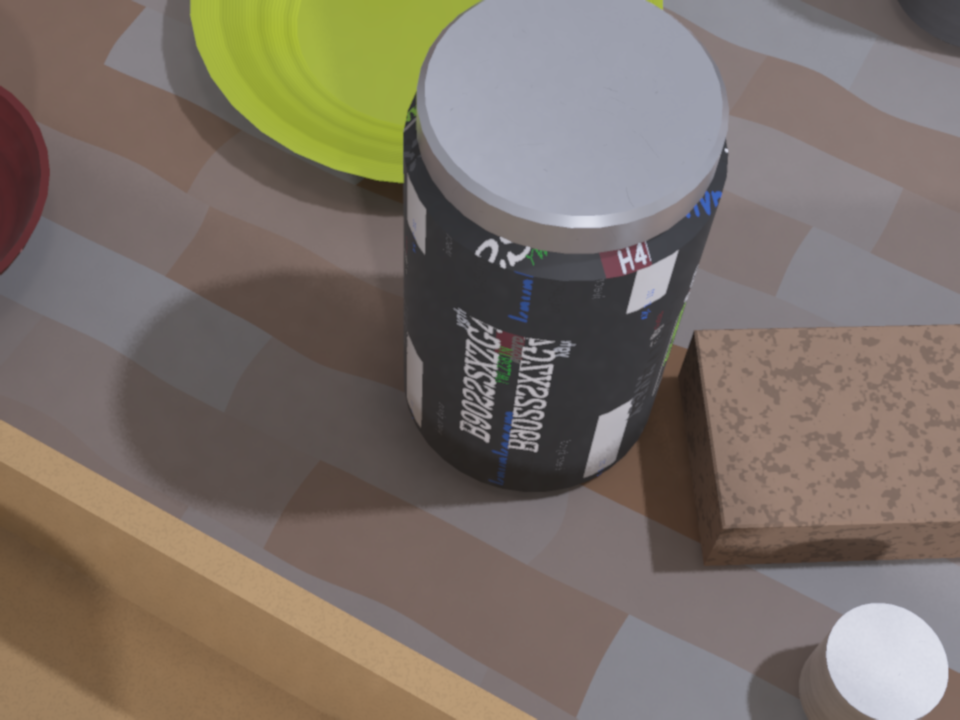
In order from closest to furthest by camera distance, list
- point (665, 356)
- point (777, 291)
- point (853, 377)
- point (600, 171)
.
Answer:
point (600, 171) < point (665, 356) < point (853, 377) < point (777, 291)

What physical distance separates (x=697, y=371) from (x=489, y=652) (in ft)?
0.366

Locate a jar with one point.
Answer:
(553, 230)

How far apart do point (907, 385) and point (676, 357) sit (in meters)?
0.080

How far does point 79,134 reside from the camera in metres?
0.531

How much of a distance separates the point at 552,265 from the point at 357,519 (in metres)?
0.146

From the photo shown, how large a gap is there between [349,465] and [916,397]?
0.184 metres

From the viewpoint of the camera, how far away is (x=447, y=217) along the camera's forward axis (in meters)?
0.356

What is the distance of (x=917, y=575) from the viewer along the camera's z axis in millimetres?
461

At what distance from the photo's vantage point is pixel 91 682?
428mm

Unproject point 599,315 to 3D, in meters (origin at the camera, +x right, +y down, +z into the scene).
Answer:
(0.031, -0.011, 0.367)

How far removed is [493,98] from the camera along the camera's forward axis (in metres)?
0.352

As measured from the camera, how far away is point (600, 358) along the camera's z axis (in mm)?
389

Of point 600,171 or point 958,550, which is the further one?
point 958,550

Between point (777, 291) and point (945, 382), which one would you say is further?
point (777, 291)

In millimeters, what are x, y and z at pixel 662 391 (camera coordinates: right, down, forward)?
(63, 11, 489)

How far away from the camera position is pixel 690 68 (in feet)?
1.181

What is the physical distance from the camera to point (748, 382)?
0.455 m
